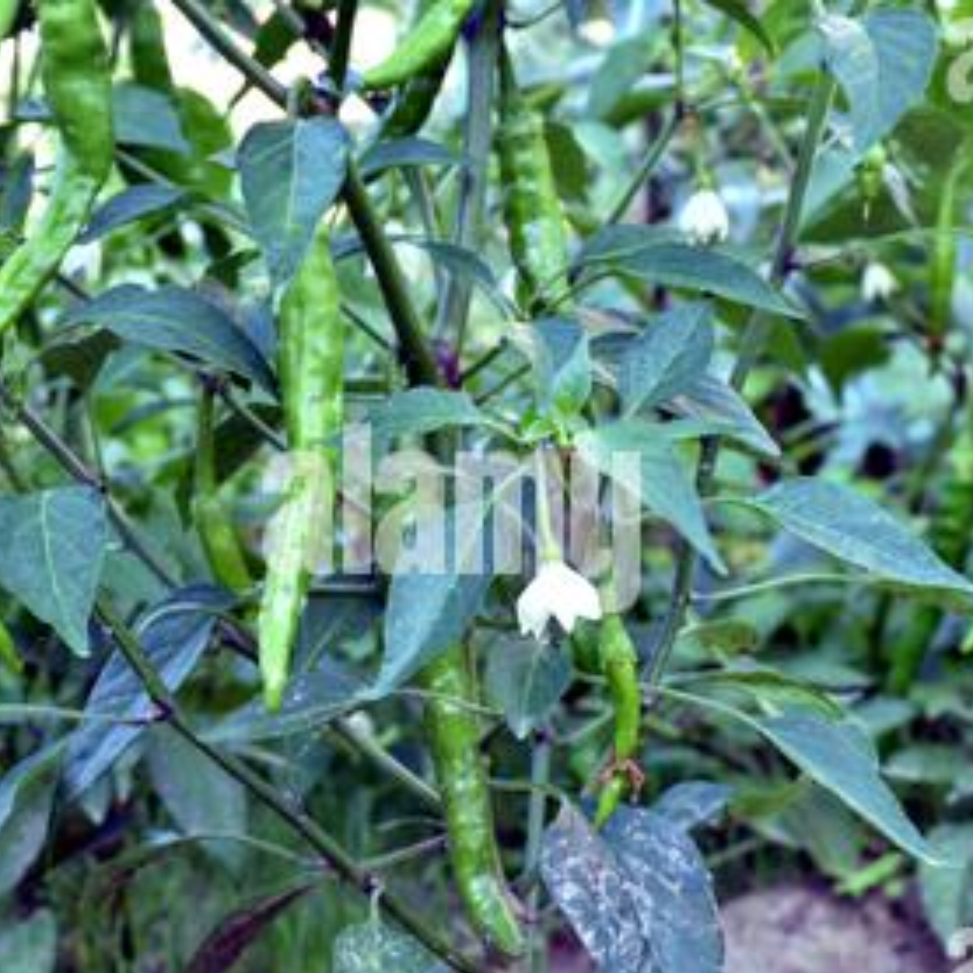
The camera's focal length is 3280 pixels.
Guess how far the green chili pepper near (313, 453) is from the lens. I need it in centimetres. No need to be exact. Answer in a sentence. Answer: In this image, the depth of the green chili pepper near (313, 453) is roughly 71 centimetres.
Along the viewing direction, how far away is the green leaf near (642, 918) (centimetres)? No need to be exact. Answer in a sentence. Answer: The z-distance from the camera to the green leaf near (642, 918) is 70 centimetres.
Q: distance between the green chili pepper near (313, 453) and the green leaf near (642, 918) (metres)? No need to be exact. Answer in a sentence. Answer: The Euclidean distance from the green chili pepper near (313, 453) to the green leaf near (642, 918) measures 0.12 metres.
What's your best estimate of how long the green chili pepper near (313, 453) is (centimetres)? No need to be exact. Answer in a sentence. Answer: End to end, the green chili pepper near (313, 453) spans about 10 centimetres.
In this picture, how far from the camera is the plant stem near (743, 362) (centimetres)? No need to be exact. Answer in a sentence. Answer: The distance between the lens and the plant stem near (743, 362) is 79 centimetres.
